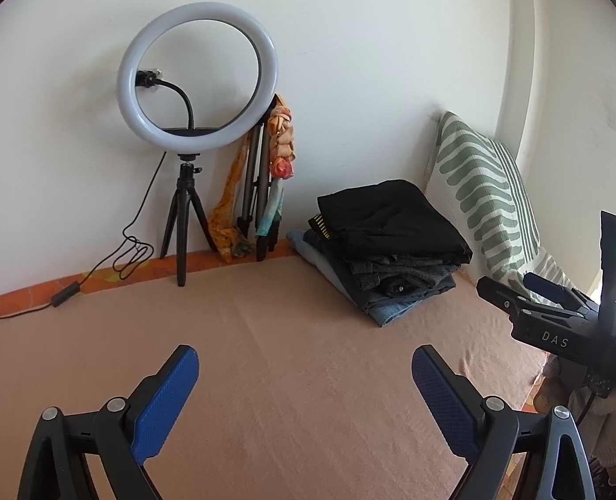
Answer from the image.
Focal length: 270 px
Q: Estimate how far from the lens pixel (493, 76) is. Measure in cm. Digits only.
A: 71.3
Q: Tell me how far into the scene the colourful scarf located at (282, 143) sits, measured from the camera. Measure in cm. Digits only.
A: 40.4
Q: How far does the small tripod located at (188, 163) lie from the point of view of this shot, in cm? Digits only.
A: 39.2
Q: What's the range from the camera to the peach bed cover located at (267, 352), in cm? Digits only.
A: 33.3
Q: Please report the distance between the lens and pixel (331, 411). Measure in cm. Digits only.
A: 26.8
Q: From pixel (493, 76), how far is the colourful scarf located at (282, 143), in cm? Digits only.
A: 99.3
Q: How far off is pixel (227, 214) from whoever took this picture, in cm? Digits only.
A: 48.7
